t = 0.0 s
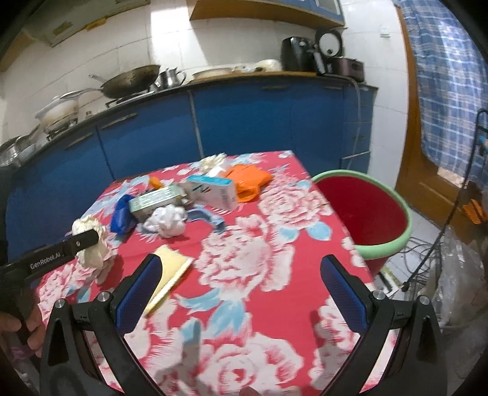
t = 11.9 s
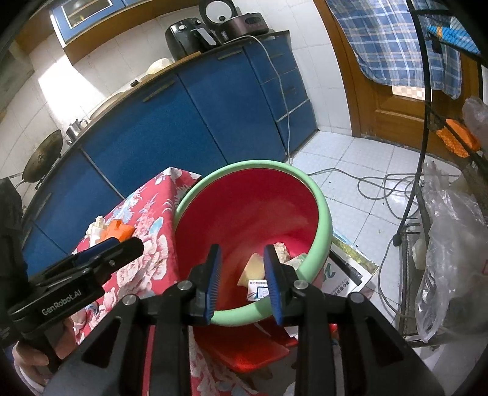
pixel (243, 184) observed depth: 33.1 cm.
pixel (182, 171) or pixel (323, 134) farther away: Pixel (323, 134).
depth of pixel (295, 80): 97.7 cm.
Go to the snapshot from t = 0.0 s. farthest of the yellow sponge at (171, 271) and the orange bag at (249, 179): The orange bag.
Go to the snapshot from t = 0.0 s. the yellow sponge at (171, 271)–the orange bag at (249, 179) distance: 20.8 cm.
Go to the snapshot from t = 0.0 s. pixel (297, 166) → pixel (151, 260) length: 38.3 cm.
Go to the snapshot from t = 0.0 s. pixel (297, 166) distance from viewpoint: 41.4 cm.
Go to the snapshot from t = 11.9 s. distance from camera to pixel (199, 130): 74.7 cm.
